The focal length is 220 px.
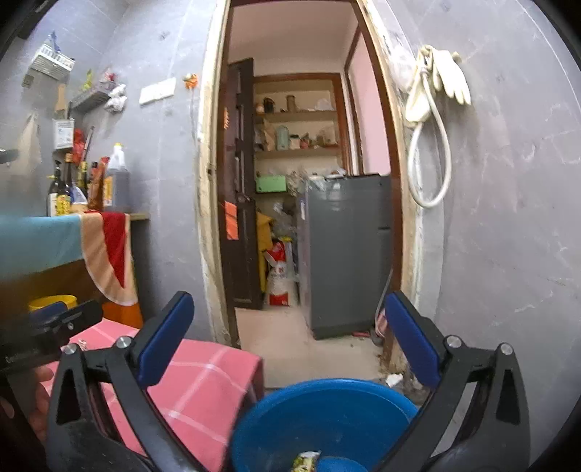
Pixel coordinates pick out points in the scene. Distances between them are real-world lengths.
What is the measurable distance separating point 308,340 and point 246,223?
862 mm

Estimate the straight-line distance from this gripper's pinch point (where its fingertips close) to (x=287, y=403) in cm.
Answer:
31.2

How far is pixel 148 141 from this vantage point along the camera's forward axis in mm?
680

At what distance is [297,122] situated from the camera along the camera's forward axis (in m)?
1.964

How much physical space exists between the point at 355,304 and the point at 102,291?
110.9 cm

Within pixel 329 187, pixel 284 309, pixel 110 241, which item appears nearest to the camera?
pixel 110 241

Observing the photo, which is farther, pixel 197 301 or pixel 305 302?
pixel 305 302

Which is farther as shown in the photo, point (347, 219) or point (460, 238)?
point (347, 219)

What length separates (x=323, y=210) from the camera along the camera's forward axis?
104.6 centimetres

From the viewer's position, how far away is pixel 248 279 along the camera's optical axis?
5.085ft

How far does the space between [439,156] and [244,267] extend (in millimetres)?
1357

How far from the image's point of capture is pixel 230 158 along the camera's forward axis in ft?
4.940

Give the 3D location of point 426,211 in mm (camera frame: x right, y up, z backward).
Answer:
(483, 66, -662)

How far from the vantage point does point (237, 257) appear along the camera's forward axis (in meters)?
1.546

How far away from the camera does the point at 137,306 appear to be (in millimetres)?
555

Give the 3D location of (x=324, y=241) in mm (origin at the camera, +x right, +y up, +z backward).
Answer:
(181, -53, -1059)

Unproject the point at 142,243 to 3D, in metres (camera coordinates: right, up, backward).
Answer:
(-0.540, -0.045, -0.710)

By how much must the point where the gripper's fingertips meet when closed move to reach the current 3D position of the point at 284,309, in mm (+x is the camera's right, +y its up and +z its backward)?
(-19, -537, -1425)

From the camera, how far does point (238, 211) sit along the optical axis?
1521mm

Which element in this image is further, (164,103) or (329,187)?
(329,187)

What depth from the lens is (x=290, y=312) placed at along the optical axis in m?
1.495

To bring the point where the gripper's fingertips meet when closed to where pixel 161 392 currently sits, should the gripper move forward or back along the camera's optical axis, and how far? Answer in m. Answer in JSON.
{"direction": "forward", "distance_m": 0.066}

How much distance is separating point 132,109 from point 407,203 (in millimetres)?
1147

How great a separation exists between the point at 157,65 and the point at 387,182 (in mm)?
1255

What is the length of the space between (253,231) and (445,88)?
1381 millimetres

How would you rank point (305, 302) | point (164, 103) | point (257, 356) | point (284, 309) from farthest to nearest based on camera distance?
point (284, 309)
point (305, 302)
point (164, 103)
point (257, 356)

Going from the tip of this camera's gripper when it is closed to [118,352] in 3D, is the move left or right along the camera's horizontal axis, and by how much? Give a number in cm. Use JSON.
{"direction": "left", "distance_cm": 6.3}
